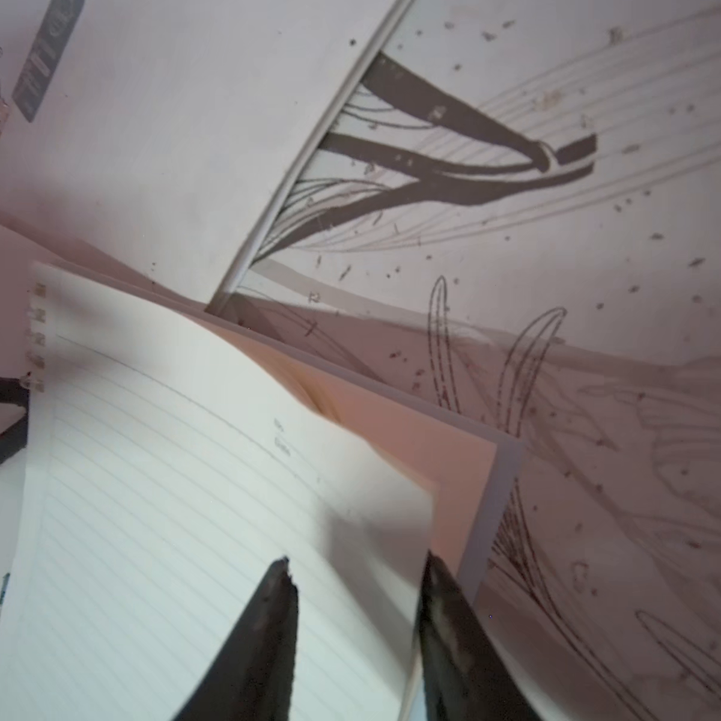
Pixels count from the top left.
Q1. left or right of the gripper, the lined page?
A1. left

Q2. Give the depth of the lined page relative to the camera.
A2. ~13.1 cm

